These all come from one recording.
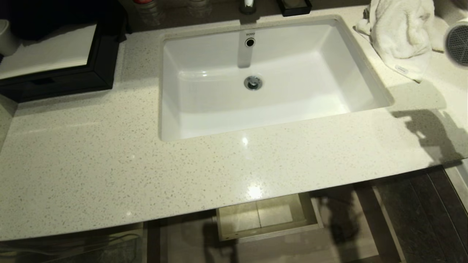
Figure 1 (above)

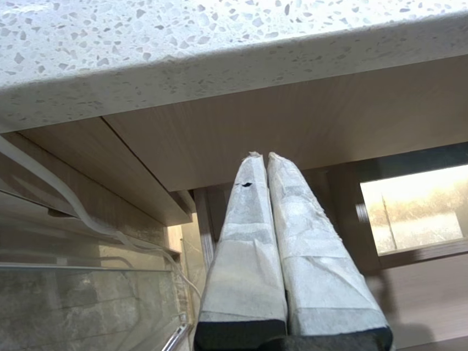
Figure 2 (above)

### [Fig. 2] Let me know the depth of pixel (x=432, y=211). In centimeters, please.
70.6 centimetres

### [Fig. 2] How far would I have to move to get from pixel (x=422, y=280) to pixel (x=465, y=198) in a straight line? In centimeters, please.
20.4 centimetres

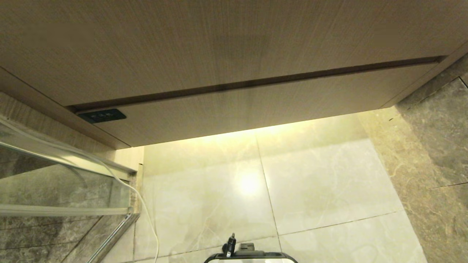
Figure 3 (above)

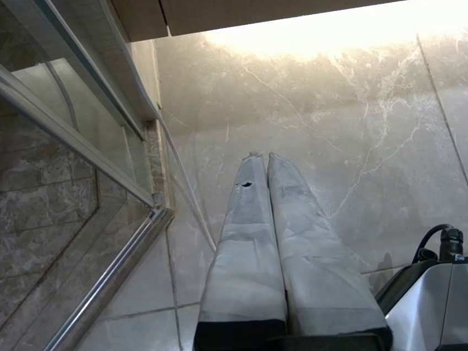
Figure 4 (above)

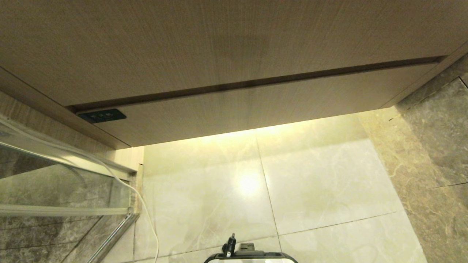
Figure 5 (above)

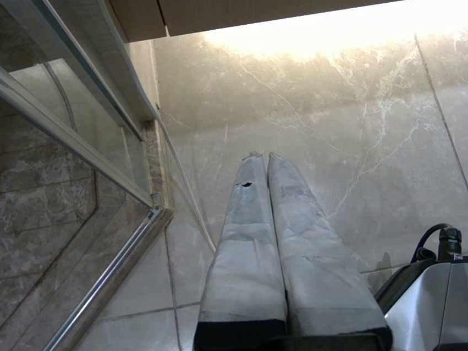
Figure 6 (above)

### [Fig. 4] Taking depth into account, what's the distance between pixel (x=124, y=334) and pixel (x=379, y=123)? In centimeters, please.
55.8 centimetres

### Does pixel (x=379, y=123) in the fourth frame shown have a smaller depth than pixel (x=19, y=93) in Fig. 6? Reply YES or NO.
NO

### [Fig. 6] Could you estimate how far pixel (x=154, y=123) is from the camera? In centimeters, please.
60.1 centimetres

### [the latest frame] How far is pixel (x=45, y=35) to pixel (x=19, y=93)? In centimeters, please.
9.9 centimetres

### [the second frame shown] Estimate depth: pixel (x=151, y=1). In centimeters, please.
18.9 centimetres

